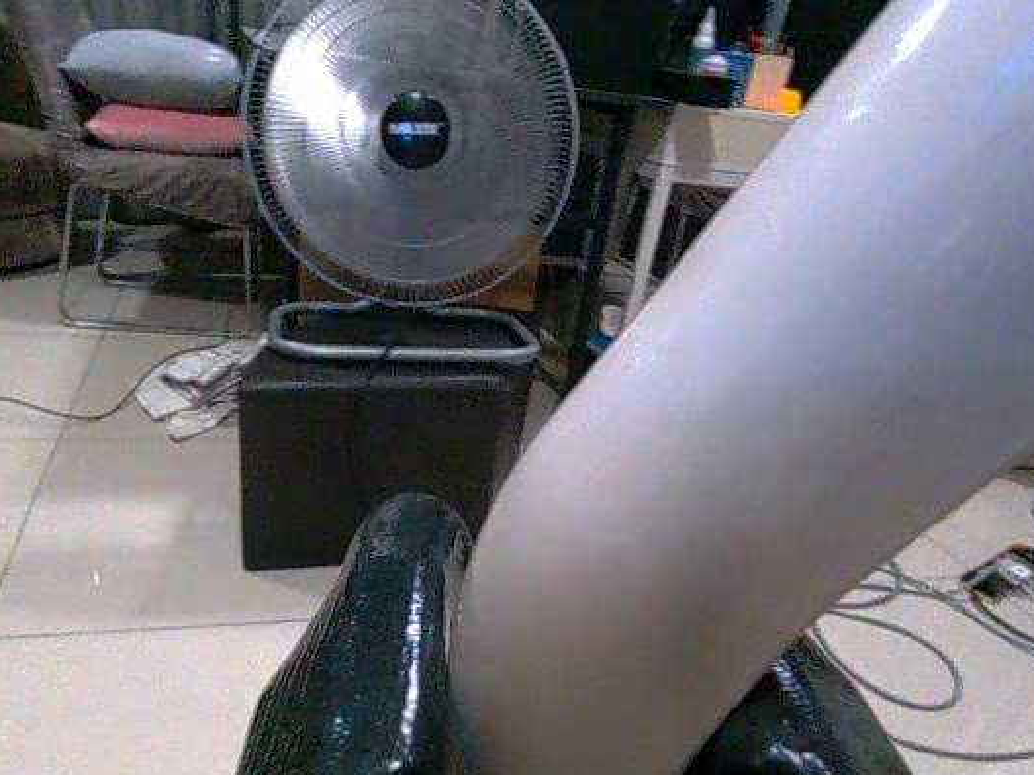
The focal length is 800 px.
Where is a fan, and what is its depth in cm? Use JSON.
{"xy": [414, 122], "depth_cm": 97.1}
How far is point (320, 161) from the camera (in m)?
0.98
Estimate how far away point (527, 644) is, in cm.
5.9
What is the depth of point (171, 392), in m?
1.47
